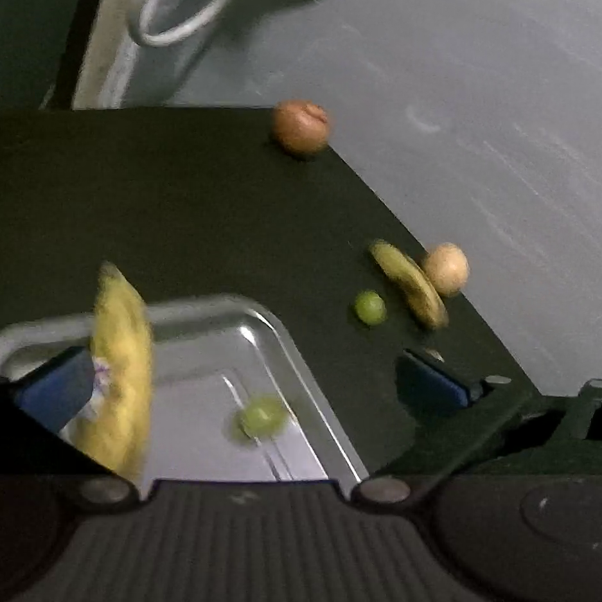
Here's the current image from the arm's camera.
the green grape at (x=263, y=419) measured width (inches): 1.2
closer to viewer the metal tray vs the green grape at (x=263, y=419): green grape
